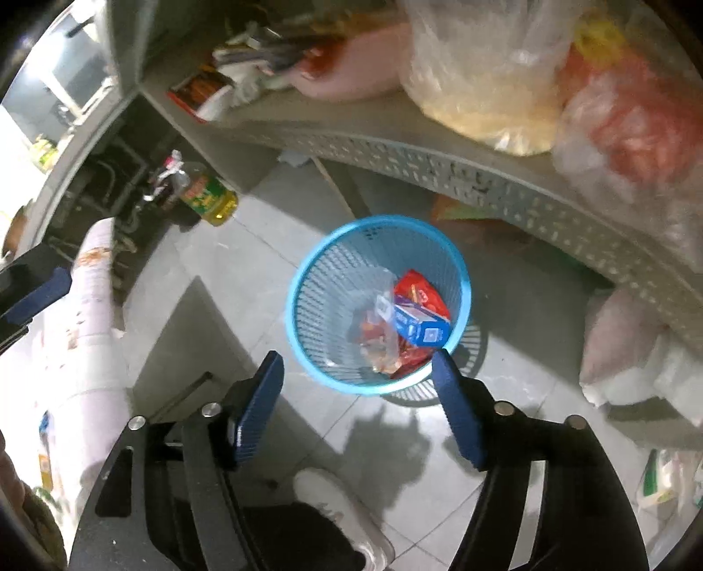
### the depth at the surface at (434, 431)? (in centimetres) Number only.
43.2

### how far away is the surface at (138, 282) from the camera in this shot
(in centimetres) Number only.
114.8

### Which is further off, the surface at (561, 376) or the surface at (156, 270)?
surface at (156, 270)

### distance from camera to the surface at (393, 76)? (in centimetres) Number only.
24.8

